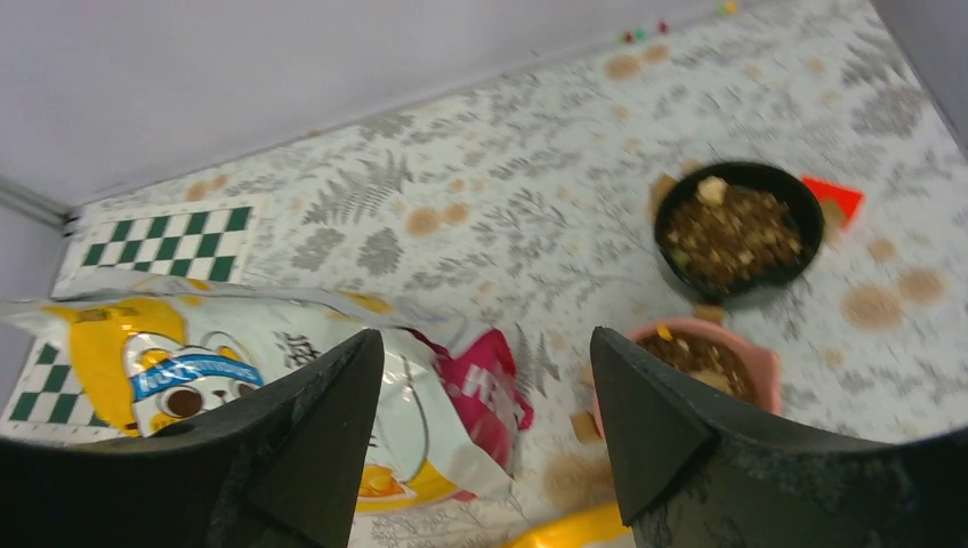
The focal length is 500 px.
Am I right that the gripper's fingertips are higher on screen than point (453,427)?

yes

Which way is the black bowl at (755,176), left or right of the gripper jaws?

right

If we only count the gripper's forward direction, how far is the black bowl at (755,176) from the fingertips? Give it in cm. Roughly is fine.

26 cm

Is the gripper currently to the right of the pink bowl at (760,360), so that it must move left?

no

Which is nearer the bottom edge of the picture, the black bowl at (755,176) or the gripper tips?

the gripper tips

